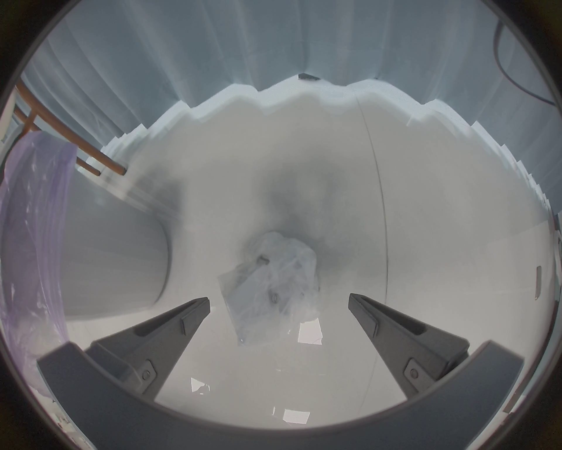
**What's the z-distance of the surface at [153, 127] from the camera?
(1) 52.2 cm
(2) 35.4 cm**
(2) 35.4 cm

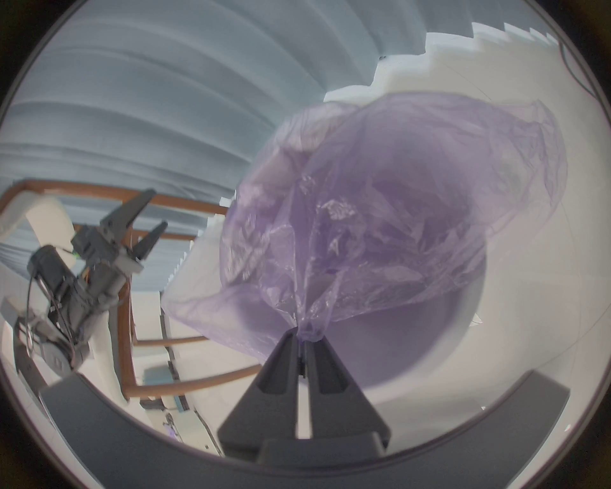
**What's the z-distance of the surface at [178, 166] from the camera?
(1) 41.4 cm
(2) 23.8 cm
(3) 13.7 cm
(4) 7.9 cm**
(1) 41.4 cm

